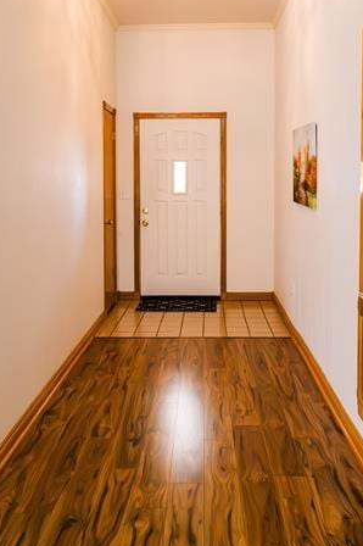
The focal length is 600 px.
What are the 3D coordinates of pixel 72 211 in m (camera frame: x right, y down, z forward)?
(-0.77, -0.44, 4.19)

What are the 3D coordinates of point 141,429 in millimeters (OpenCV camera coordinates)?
(-205, 808, 3194)

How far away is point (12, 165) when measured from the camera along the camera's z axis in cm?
289

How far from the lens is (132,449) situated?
298cm

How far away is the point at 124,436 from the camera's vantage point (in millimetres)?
3118

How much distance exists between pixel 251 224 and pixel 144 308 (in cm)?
146

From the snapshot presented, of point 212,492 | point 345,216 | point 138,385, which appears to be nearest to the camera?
point 212,492

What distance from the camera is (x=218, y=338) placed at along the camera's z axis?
16.2 feet

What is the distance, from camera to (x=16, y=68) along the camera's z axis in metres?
2.90

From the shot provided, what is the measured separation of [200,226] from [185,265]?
45cm

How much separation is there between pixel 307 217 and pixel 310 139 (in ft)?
1.84

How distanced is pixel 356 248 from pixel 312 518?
1.22 meters

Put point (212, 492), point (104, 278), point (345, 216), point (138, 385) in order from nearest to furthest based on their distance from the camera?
point (212, 492), point (345, 216), point (138, 385), point (104, 278)

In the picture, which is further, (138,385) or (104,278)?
(104,278)

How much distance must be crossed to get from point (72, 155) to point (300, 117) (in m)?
1.77

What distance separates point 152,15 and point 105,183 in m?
1.73

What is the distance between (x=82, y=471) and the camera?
2.78 m

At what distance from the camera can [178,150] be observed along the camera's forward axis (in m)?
6.30

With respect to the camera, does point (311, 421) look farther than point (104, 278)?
No

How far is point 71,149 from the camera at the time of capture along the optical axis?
4122 mm

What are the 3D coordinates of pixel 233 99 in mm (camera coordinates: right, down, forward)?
(549, -1839, 6178)

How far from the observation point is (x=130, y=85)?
618 centimetres
